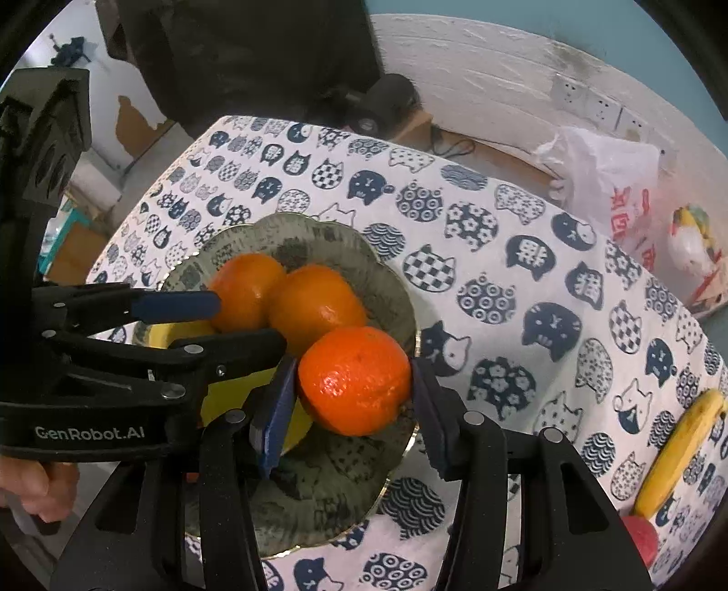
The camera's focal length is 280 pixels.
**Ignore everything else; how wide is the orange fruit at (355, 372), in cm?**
It's about 4.4 centimetres across.

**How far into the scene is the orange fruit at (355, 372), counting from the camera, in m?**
Somewhere near 0.100 metres.

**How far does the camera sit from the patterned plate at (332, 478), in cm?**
Around 15.7 centimetres.

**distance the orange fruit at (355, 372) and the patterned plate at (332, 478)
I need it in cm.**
Somewhere around 11.0 centimetres.

